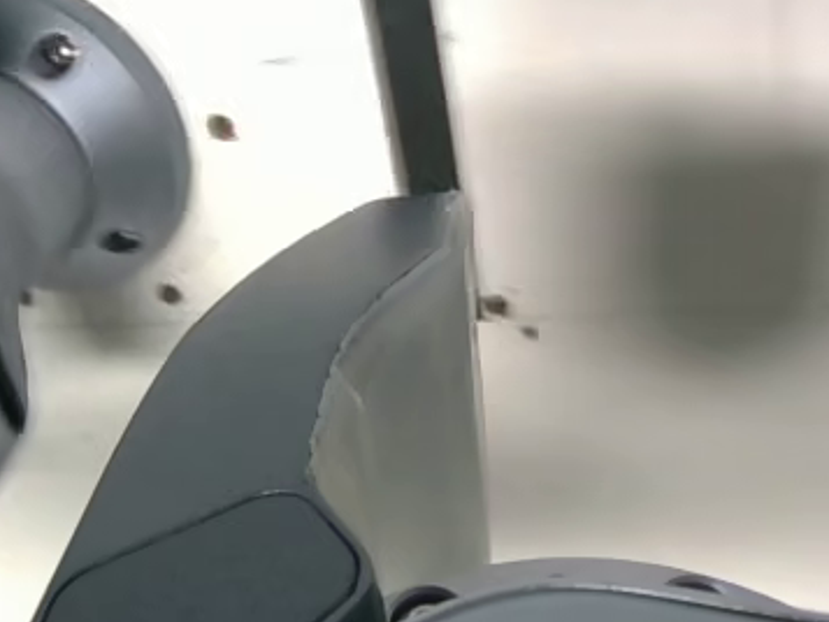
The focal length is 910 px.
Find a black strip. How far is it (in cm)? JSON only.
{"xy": [398, 10], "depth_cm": 25.2}
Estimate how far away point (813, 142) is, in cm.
25.3
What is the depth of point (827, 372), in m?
0.293
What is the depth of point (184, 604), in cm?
6.8
